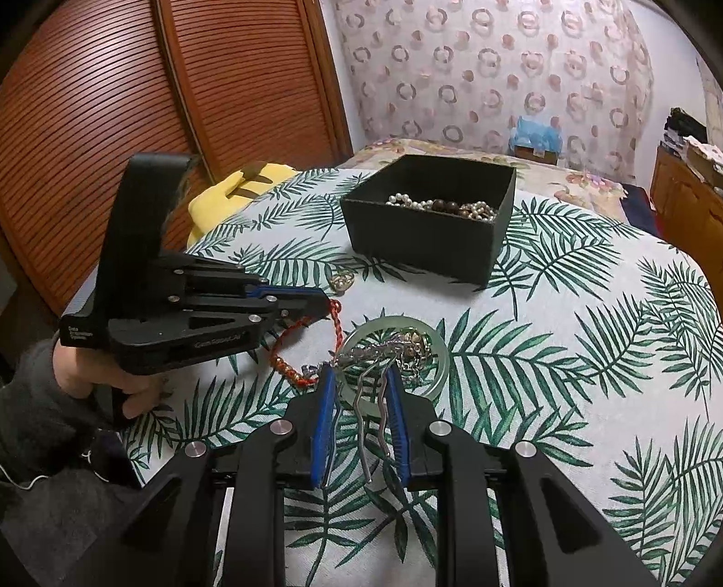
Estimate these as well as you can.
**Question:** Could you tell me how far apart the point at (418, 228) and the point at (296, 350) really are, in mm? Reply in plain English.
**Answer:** The distance of the point at (418, 228) from the point at (296, 350) is about 125 mm.

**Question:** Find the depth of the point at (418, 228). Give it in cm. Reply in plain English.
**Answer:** In this image, the depth of the point at (418, 228) is roughly 20.2 cm.

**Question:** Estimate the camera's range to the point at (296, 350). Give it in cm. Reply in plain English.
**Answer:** The point at (296, 350) lies at roughly 19.5 cm from the camera.

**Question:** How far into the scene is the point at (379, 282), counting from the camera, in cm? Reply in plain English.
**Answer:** The distance from the camera to the point at (379, 282) is 23.0 cm.

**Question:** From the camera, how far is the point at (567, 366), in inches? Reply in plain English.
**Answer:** In this image, the depth of the point at (567, 366) is roughly 5.5 in.

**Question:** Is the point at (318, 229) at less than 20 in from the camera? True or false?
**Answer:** true

